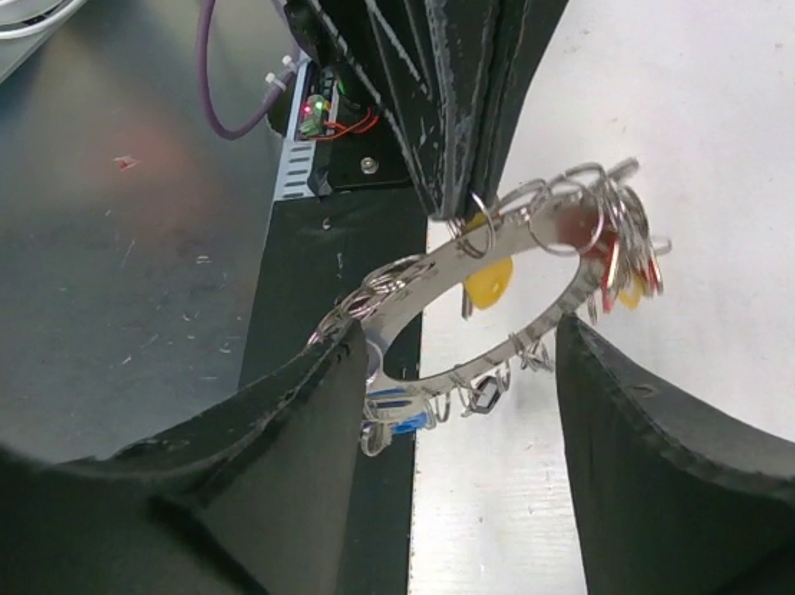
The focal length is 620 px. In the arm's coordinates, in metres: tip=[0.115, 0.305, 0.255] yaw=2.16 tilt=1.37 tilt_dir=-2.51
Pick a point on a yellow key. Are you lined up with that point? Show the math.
Yellow key: pixel (488, 283)
Going straight down, the gripper lands at: (543, 477)
Offset right in the image ≈ 0.004 m
Offset up in the image ≈ 0.024 m
Image right, in the arm's axes = (cos(yaw), sin(yaw)) = (cos(2.16), sin(2.16)) = (-0.556, 0.831)
Image up, in the arm's axes = (-sin(yaw), cos(yaw)) = (-0.831, -0.556)
Move = offset right × image right + offset up × image up = 0.004 × (-0.556, 0.831) + 0.024 × (-0.831, -0.556) = (-0.022, -0.010) m
Goal = tip + move = (0.115, 0.305) + (-0.022, -0.010) = (0.093, 0.295) m
Distance to move = √((-0.022)² + (-0.010)²) = 0.024 m
Lined up (within 0.02 m)? 0.024 ≥ 0.02, so no
